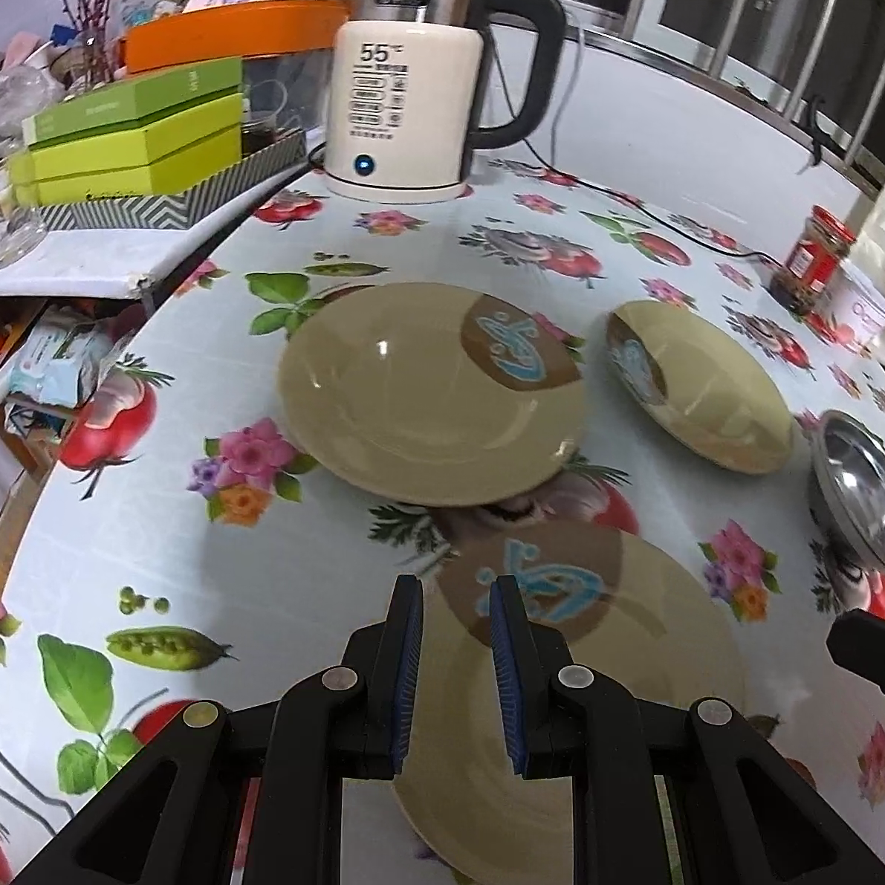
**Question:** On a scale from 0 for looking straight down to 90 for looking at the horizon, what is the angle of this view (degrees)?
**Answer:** Roughly 38°.

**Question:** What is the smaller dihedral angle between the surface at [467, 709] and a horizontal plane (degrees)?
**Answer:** Roughly 14°.

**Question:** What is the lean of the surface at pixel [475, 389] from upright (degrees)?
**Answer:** Roughly 83°.

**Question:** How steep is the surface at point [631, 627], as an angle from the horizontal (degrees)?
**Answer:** Roughly 10°.

